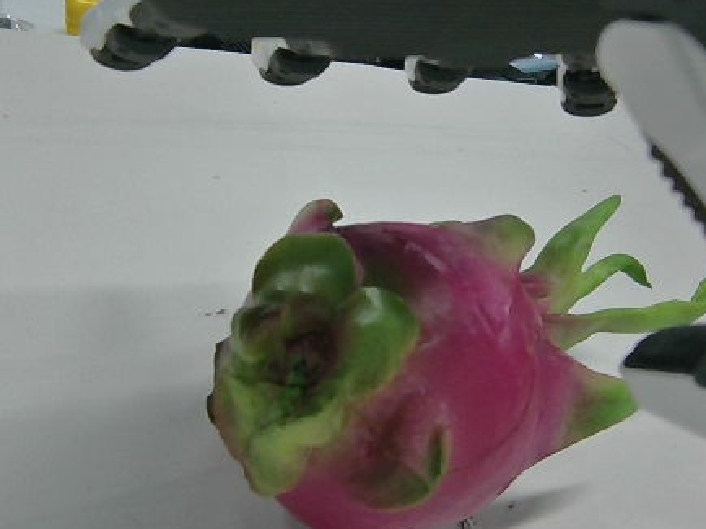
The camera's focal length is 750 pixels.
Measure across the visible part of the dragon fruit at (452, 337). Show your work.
True span: about 8.9 cm
Edges: (381, 224), (533, 463)
Apparent span = sqrt((533 - 381)^2 + (463 - 224)^2) = 283 px
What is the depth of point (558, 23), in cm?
9.2
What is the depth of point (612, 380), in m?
0.254
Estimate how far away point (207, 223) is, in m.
0.394
